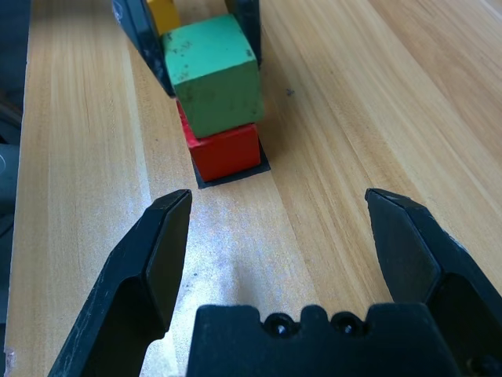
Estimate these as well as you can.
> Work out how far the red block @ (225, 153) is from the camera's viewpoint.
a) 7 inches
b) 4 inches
a
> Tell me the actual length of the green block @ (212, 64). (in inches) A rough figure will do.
2 inches
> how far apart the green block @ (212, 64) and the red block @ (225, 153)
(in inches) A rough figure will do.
2 inches
